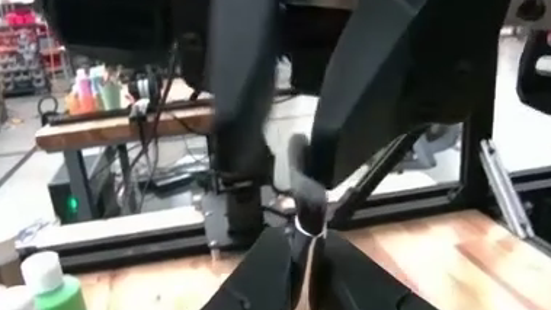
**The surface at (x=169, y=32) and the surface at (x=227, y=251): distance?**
54.4 cm

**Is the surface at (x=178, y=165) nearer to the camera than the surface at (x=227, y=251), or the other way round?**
the surface at (x=227, y=251)

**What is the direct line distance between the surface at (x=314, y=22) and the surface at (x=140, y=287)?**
54.5 cm

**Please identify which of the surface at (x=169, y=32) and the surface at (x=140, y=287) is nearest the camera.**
the surface at (x=169, y=32)

